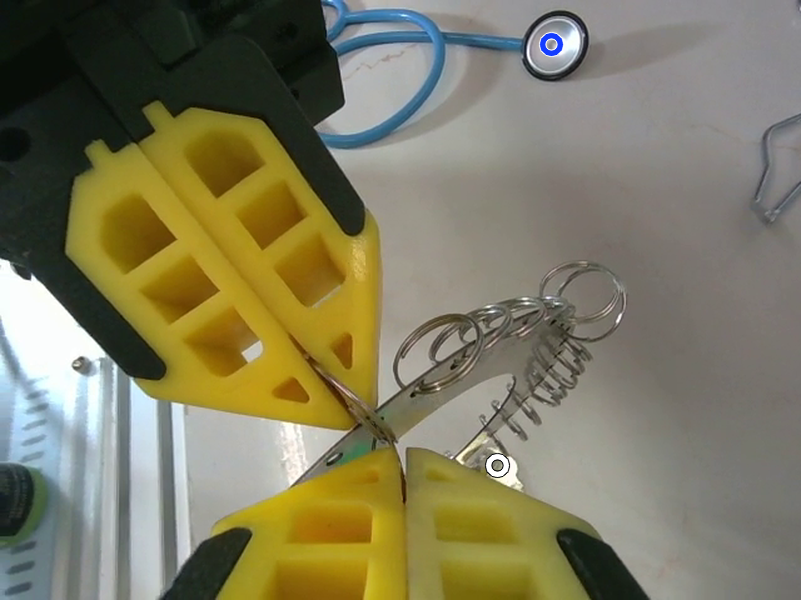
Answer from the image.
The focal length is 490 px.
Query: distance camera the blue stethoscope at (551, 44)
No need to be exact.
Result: approx. 0.34m
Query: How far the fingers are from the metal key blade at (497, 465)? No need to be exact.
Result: approx. 0.18m
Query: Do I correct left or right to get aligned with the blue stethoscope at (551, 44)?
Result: right
